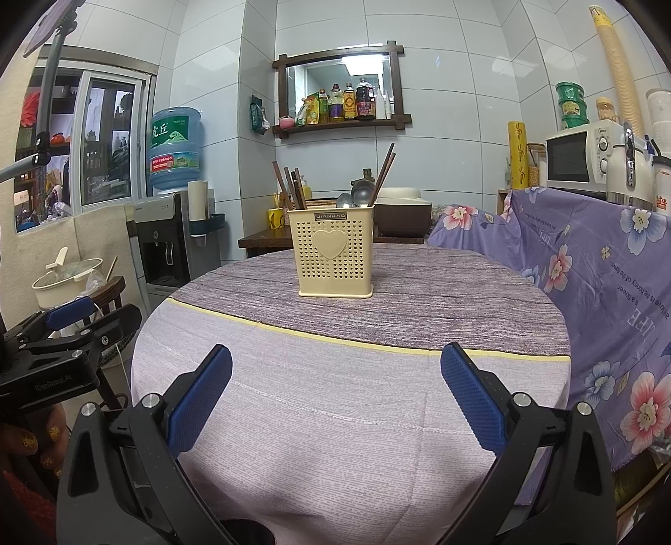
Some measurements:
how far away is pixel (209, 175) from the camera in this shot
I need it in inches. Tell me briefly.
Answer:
In this image, the depth of pixel (209, 175) is roughly 43.9 in.
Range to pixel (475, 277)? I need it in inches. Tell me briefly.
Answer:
In camera coordinates, pixel (475, 277) has a depth of 19.4 in.
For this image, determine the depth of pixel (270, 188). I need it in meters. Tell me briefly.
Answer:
Along the camera's viewing axis, pixel (270, 188) is 1.395 m out.
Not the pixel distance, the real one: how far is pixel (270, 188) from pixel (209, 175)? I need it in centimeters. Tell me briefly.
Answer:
The distance from pixel (270, 188) to pixel (209, 175) is 38.0 cm.
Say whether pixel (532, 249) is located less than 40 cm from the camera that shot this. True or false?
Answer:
false
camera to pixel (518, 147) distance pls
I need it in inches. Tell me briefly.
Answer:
Pixel (518, 147) has a depth from the camera of 36.3 in.
